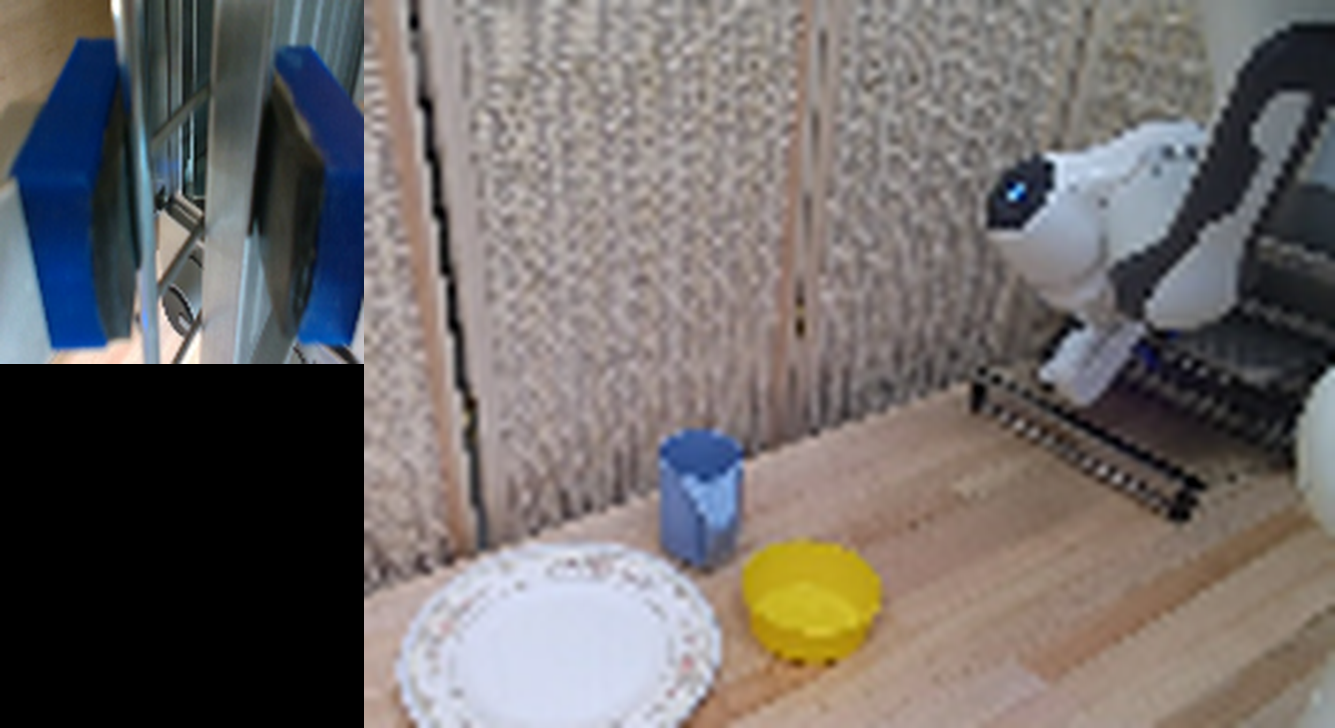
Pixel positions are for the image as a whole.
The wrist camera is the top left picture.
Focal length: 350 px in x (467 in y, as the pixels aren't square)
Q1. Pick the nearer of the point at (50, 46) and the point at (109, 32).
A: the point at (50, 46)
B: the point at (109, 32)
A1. A: the point at (50, 46)

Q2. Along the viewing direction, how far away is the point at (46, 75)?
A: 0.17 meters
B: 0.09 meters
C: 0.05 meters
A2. A: 0.17 meters

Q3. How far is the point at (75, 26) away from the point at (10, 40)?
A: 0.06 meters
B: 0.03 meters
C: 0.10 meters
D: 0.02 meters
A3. B: 0.03 meters

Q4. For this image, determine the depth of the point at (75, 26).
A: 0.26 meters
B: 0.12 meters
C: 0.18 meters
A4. C: 0.18 meters

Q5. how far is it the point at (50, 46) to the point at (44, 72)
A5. 0.01 meters.

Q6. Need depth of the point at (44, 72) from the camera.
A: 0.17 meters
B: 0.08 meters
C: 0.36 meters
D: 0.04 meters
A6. A: 0.17 meters

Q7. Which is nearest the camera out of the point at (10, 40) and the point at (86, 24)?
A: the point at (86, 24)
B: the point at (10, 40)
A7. B: the point at (10, 40)

